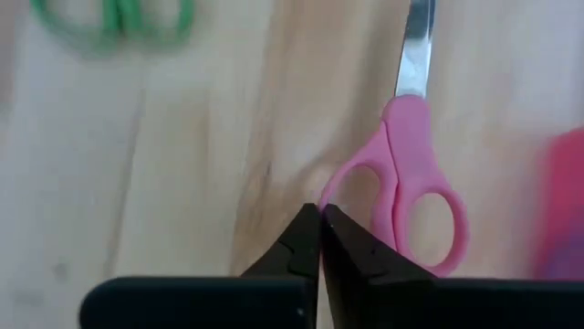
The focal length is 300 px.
### What distance is the pink scissors at [411, 183] from the camera at?
0.116 meters

### What is the depth value of the surface at [96, 79]?
0.114 meters

### Judging by depth only, is the surface at [348, 256] nearer to the viewer than the surface at [480, 188]? (Y/N)
Y

### Please tell me the depth of the surface at [126, 183] as seen from the camera.
0.117 meters

### Compare the surface at [496, 80] with the surface at [266, 111]: which one is closer to the camera?
the surface at [266, 111]

### How far from the camera would you say the surface at [398, 42] is?
0.140 meters

### I'd like to know the distance between the surface at [480, 188] and the pink scissors at [411, 183].
0.060 meters

### Now find how far the surface at [496, 80] is from the surface at [96, 79].
0.185 meters

